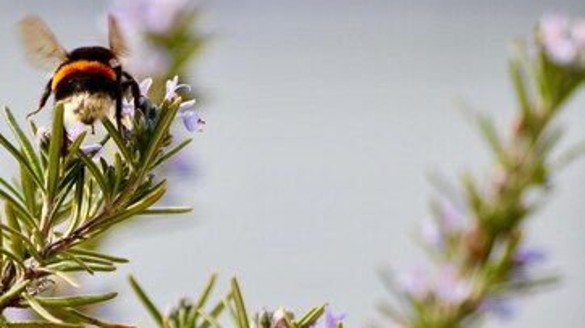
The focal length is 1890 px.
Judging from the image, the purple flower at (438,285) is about 17 mm long.
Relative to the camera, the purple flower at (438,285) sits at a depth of 445 mm.
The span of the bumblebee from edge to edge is 24 mm.
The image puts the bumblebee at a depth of 351 mm.
